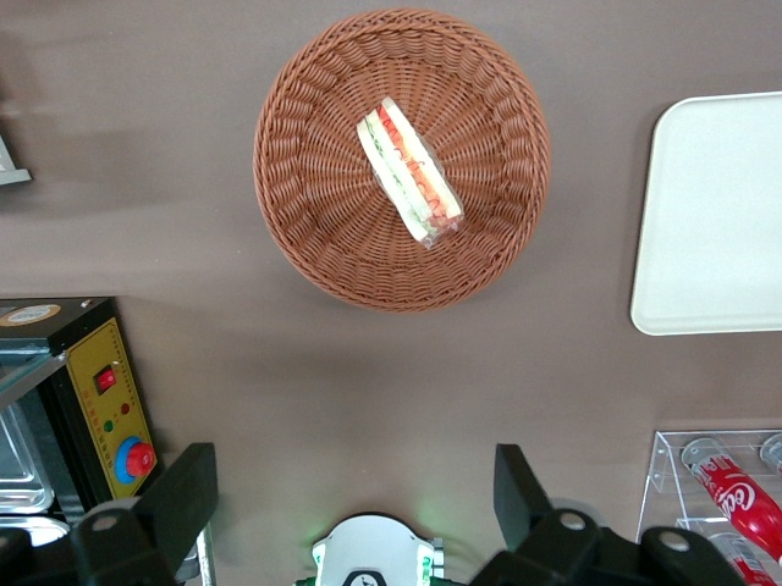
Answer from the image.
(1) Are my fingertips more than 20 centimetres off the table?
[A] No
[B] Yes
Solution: [B] Yes
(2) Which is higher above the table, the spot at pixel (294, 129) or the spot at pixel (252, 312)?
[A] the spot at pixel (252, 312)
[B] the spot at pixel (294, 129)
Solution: [B] the spot at pixel (294, 129)
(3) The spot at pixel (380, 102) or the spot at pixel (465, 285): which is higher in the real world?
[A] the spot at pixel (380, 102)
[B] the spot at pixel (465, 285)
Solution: [B] the spot at pixel (465, 285)
